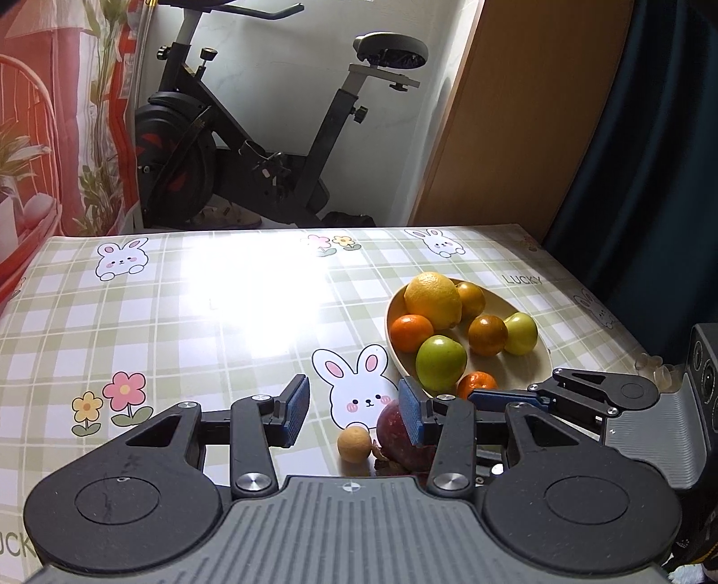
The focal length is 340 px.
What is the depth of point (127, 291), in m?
0.297
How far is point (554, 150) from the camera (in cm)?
54.8
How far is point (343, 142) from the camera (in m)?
1.182
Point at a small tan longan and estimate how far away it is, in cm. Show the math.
Position in the image: (354, 444)
Opposite edges: (336, 444), (372, 444)
Size in pixels = 372 - 336 = 36 px
Real size ≈ 2.5 cm
Depth = focal length * real size / size in pixels = 340 * 2.5 / 36 = 23.6 cm
